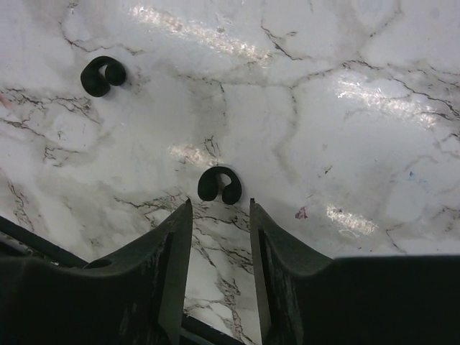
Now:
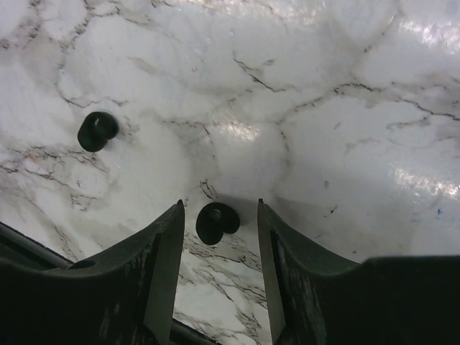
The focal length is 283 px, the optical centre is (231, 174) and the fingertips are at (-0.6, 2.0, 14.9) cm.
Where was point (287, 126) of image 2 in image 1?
[299, 91]
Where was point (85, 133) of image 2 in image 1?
[90, 75]
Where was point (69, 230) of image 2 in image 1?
[31, 189]
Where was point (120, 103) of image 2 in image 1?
[134, 52]
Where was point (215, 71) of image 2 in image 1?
[241, 34]
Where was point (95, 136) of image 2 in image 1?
[100, 80]
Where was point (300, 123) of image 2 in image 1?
[310, 89]
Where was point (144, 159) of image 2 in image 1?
[148, 112]
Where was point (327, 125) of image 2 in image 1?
[332, 93]
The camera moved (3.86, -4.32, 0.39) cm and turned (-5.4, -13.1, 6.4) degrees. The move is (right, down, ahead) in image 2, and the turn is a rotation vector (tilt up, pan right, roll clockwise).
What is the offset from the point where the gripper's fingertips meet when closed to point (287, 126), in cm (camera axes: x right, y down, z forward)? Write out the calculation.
In image 1: (299, 91)
Lens distortion: small
Corrected for the turn = (299, 91) rotated by (5.4, 13.1, -6.4) degrees = (364, 41)
Shift in y = 41 - 126 = -85 px
Pixels from centre = 41 - 174 = -133 px
Depth = (focal length * move down - pixels from centre * move ahead) / shift = (283 * (-4.32) - (-133) * 0.39) / (-85) = (-1222.56 - (-51.87)) / (-85) = -1170.69 / (-85) = 13.8 cm
Right of the camera = (x - centre x) * depth / focal length = (287 - 231) * 13.8 / 283 = 2.7 cm
Down from the camera = (y - centre y) * depth / focal length = (126 - 174) * 13.8 / 283 = -2.3 cm
From the fingertips = (right, down, depth) - fingertips = (2.7, -2.3, 13.8) - (-0.6, 2.0, 14.9) = (3.3, -4.3, -1.1) cm
Between the fingers? no
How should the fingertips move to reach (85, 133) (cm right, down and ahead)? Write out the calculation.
In image 1: (90, 75)
Lens distortion: small
Corrected for the turn = (90, 75) rotated by (5.4, 13.1, -6.4) degrees = (150, 66)
Shift in y = 66 - 133 = -67 px
Pixels from centre = 66 - 174 = -108 px
Depth = (focal length * move down - pixels from centre * move ahead) / shift = (283 * (-4.32) - (-108) * 0.39) / (-67) = (-1222.56 - (-42.12)) / (-67) = -1180.44 / (-67) = 17.6 cm
Right of the camera = (x - centre x) * depth / focal length = (85 - 231) * 17.6 / 283 = -9.1 cm
Down from the camera = (y - centre y) * depth / focal length = (133 - 174) * 17.6 / 283 = -2.5 cm
From the fingertips = (right, down, depth) - fingertips = (-9.1, -2.5, 17.6) - (-0.6, 2.0, 14.9) = (-8.5, -4.5, 2.7) cm
Between the fingers? no
